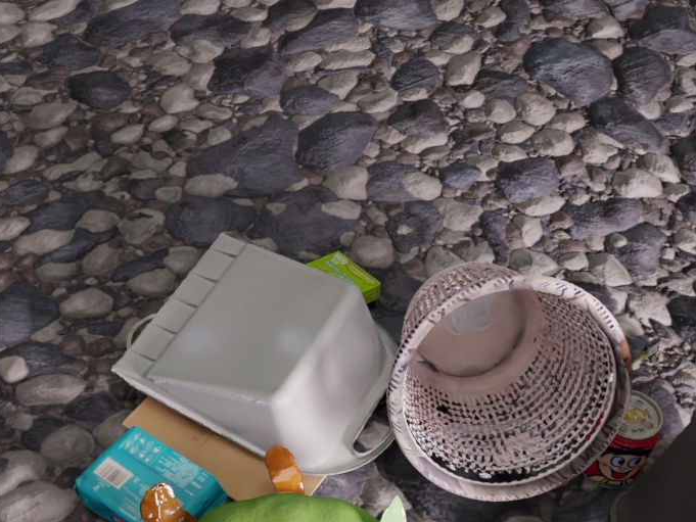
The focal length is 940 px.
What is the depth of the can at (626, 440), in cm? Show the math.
Edges: (655, 400), (604, 486)
Real size ≈ 10.2 cm
Size in pixels = √((655 − 604)² + (486 − 400)²) = 100 px
Depth = focal length × real size / size in pixels = 940 × 10.2 / 100 = 95.9 cm
